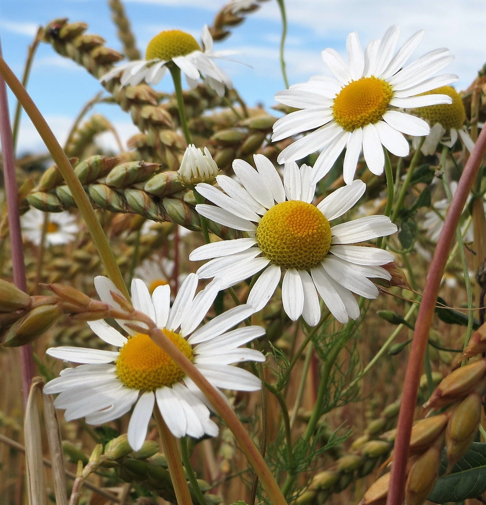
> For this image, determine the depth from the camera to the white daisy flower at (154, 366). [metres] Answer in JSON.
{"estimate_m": 0.123}
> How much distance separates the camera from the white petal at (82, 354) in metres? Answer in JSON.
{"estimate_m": 0.129}
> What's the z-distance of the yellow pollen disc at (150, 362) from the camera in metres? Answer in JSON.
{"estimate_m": 0.123}
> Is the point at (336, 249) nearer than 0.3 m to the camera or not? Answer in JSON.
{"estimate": true}
